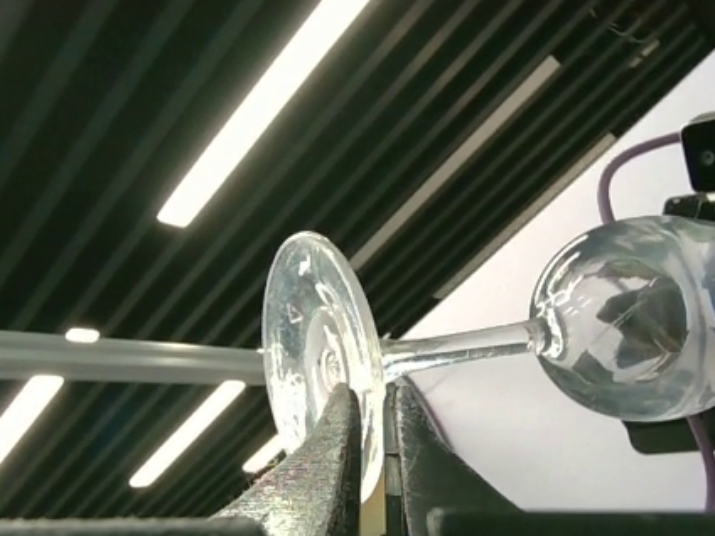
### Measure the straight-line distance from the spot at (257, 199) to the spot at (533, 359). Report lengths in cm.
Just about 158.6 centimeters.

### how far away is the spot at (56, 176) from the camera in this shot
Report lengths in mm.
Maybe 1872 millimeters.

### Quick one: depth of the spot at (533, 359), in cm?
81.5 centimeters from the camera.

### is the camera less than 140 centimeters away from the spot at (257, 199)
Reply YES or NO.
NO

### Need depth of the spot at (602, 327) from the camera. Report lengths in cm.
Depth: 19.1 centimeters.

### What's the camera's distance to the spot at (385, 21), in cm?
192.8 centimeters, roughly.

